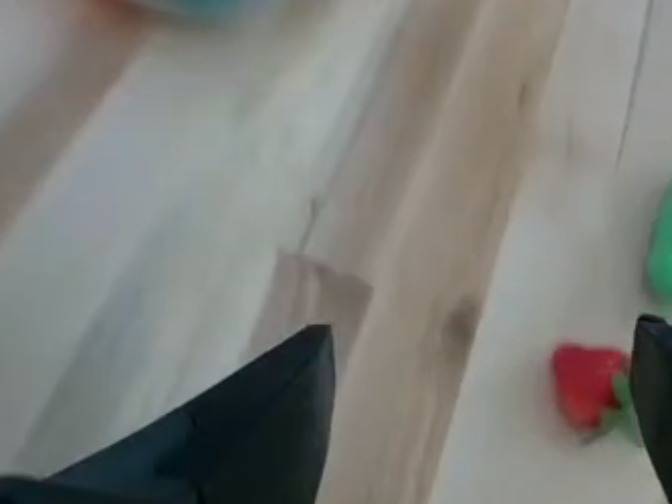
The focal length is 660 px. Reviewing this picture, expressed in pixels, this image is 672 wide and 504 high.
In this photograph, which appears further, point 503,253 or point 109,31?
point 109,31

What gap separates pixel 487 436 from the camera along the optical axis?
240mm

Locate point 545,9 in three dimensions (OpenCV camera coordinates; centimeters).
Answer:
(11.3, -13.1, 33.7)

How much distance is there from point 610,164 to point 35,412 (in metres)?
0.258

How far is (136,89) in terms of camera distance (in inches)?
11.16

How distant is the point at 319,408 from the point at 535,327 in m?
0.185

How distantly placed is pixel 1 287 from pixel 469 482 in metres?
0.179

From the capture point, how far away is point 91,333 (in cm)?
24.0

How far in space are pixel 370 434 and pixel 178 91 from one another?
0.534 feet

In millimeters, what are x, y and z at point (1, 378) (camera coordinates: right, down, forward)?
(-109, 41, 231)

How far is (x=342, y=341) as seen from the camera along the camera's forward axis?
0.817 ft

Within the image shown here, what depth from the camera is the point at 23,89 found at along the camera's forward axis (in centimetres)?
27.7

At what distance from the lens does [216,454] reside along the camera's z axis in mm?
66

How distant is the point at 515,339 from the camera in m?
0.257

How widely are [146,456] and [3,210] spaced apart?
218 millimetres

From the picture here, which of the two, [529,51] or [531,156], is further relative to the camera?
[529,51]

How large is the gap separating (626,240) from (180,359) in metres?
0.195

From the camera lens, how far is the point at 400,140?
290mm

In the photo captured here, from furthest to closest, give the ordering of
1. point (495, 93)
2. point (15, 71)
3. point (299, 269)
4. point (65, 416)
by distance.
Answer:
point (495, 93) → point (15, 71) → point (299, 269) → point (65, 416)

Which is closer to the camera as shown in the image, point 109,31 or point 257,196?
point 257,196

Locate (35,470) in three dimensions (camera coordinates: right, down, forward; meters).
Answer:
(-0.094, 0.069, 0.221)

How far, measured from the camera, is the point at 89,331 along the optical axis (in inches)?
9.46

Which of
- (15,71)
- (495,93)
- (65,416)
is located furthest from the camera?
(495,93)
